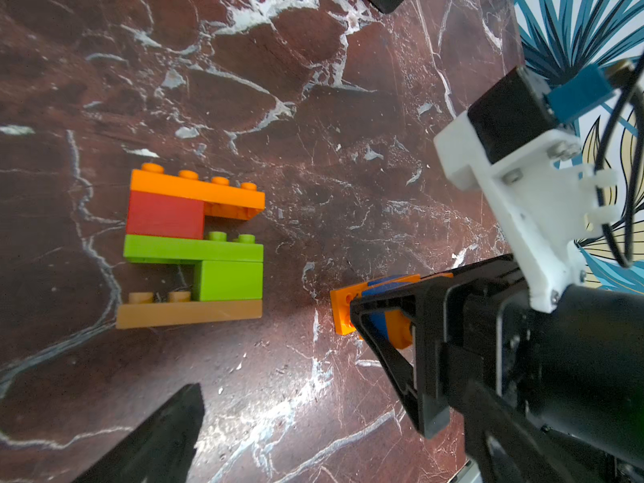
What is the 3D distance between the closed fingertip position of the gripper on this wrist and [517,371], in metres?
0.07

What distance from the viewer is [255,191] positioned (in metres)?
0.16

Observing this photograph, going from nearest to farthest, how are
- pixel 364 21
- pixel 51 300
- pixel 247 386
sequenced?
pixel 51 300 → pixel 247 386 → pixel 364 21

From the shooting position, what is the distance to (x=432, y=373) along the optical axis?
0.365ft

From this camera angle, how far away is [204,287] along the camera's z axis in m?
0.14

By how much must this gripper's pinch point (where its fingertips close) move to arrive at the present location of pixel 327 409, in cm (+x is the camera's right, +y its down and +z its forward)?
(0.1, 6.6, 10.5)

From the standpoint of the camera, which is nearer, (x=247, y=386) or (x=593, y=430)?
(x=593, y=430)

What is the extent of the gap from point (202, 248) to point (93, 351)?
70 millimetres

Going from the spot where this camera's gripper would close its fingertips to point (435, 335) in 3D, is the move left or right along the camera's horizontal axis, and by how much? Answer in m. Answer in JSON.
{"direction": "right", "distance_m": 0.043}

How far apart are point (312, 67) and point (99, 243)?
198 millimetres

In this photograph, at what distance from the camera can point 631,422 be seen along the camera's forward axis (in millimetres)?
81

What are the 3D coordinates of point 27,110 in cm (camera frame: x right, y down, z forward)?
(-14.2, -6.0, 13.6)

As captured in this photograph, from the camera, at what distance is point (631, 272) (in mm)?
460

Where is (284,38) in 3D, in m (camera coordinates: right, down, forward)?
(-0.030, -0.154, 0.220)

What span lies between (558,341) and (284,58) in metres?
0.24

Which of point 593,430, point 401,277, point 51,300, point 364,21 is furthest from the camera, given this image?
point 364,21

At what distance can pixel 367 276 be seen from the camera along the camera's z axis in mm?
236

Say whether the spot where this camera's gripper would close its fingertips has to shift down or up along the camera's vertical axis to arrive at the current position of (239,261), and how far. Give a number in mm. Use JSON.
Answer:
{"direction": "up", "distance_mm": 40}

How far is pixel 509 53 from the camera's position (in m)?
0.47

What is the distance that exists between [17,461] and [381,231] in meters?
0.25

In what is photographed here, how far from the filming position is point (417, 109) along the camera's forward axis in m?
0.30

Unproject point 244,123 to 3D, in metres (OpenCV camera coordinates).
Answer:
(-0.054, -0.078, 0.194)

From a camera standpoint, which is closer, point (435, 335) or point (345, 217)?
point (435, 335)

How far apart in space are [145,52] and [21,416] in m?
0.18

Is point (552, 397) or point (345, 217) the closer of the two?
point (552, 397)

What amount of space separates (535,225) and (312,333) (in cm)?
15.0

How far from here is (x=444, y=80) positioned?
34.5cm
